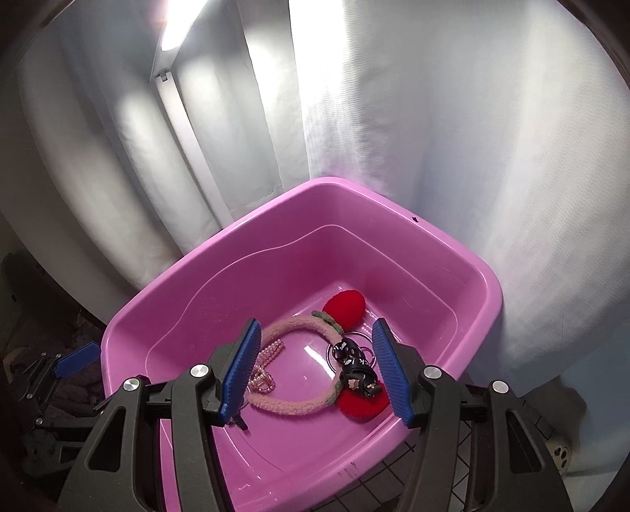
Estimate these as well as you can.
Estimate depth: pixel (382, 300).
around 13.0 inches
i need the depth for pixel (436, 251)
around 8.1 inches
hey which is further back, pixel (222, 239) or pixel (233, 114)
pixel (233, 114)
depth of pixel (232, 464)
around 9.1 inches
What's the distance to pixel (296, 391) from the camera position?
around 12.1 inches
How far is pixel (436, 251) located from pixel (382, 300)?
around 5.5 inches
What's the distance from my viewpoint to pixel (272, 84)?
around 10.2 inches
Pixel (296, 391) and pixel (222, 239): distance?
around 8.8 inches
